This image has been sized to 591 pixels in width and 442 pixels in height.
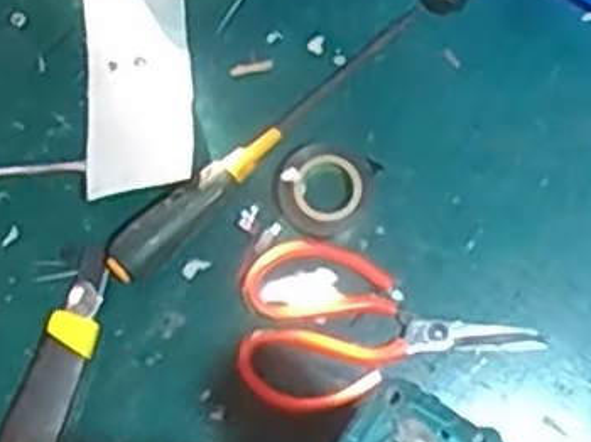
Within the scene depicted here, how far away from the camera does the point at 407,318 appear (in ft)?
2.113

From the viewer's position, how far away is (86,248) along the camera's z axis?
25.77 inches

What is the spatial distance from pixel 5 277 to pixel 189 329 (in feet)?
0.397

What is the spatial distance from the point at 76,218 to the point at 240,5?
7.06 inches

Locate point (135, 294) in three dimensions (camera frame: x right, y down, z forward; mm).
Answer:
(-99, 45, 651)

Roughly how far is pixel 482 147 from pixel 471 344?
4.98 inches

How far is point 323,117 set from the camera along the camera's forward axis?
2.218 feet

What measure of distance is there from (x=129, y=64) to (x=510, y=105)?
252 millimetres

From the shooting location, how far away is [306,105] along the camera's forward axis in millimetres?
677

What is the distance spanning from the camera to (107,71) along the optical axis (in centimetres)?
68.9

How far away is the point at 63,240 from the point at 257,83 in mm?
160

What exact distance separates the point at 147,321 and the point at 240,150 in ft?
0.395

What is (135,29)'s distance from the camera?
2.268 feet

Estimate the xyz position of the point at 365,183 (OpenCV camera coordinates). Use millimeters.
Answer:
(44, -24, 666)

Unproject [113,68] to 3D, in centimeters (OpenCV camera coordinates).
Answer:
(-12.0, -10.1, 68.9)

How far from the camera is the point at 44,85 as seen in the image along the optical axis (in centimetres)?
68.5

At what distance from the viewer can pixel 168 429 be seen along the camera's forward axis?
63.6 cm

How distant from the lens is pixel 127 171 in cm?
66.0
